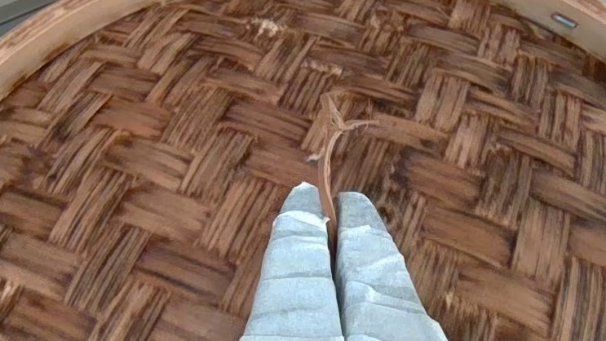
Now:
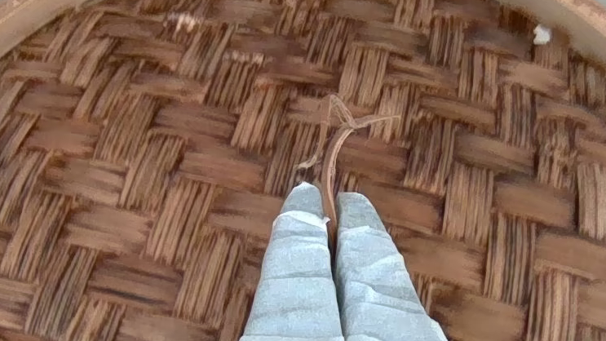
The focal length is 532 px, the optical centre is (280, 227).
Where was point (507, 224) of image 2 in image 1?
[581, 270]
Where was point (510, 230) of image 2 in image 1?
[584, 276]
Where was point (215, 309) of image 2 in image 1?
out of view
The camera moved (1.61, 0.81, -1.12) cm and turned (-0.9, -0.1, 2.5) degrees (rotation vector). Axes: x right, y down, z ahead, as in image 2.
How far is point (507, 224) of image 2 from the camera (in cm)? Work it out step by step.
Match in image 1: (581, 270)
Lens distortion: small
Corrected for the turn = (581, 270) rotated by (0.9, 0.1, -2.5) degrees = (583, 248)
Shift in x = 583 - 507 = 76 px
Pixels from centre = 583 - 280 = 303 px
Depth = (focal length * move right - pixels from centre * move ahead) / shift = (532 * 1.61 - 303 * (-1.12)) / 76 = (856.52 - (-339.36)) / 76 = 1195.88 / 76 = 15.7 cm
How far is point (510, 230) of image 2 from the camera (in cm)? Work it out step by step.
Match in image 1: (584, 276)
Lens distortion: small
Corrected for the turn = (584, 276) rotated by (0.9, 0.1, -2.5) degrees = (587, 254)
Shift in x = 587 - 510 = 77 px
Pixels from centre = 587 - 280 = 307 px
Depth = (focal length * move right - pixels from centre * move ahead) / shift = (532 * 1.61 - 307 * (-1.12)) / 77 = (856.52 - (-343.84)) / 77 = 1200.36 / 77 = 15.6 cm
